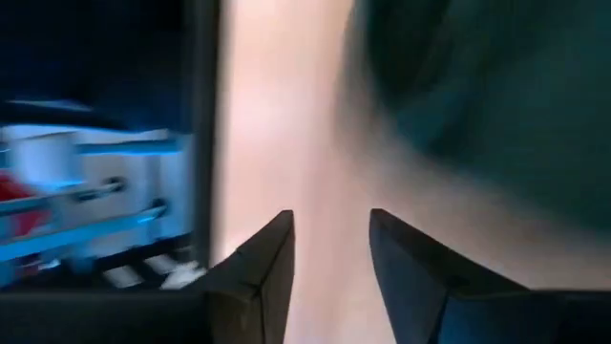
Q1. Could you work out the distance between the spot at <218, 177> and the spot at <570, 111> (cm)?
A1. 17.3cm.

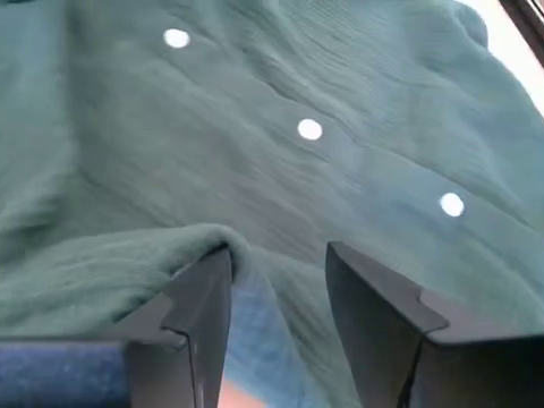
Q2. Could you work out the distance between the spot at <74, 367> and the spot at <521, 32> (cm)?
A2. 52.5cm.

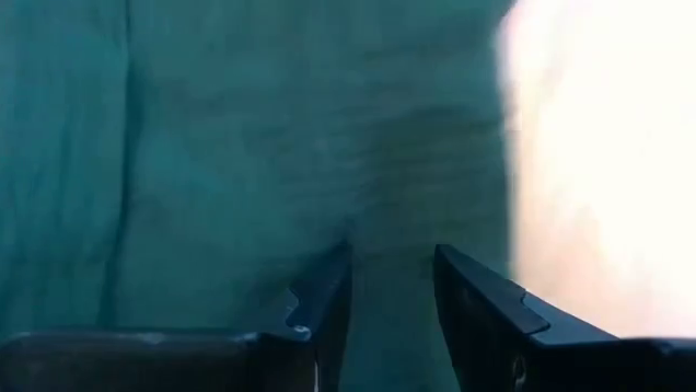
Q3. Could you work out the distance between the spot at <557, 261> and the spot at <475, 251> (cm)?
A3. 3.2cm.

